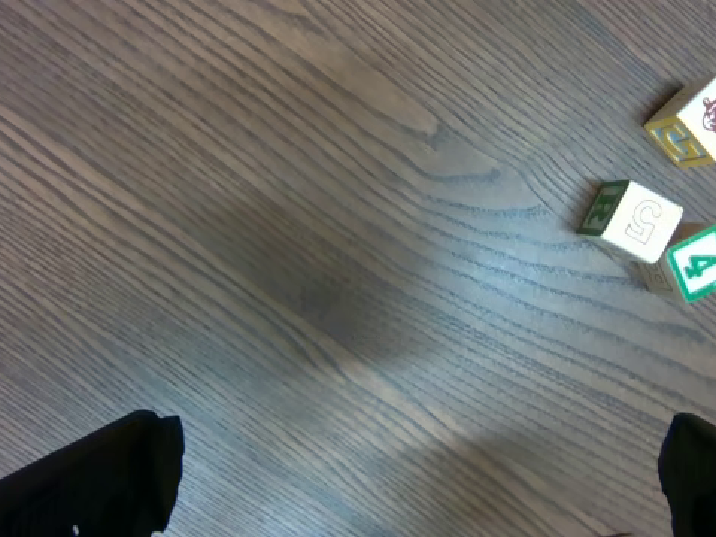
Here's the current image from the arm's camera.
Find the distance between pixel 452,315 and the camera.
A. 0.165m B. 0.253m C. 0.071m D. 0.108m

B.

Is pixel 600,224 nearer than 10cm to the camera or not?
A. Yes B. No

B.

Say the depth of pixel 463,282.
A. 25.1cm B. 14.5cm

A.

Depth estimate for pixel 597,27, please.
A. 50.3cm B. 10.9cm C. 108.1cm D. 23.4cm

D.

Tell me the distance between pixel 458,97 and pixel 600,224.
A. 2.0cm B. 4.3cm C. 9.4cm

C.

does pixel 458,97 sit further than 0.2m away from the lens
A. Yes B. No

A.

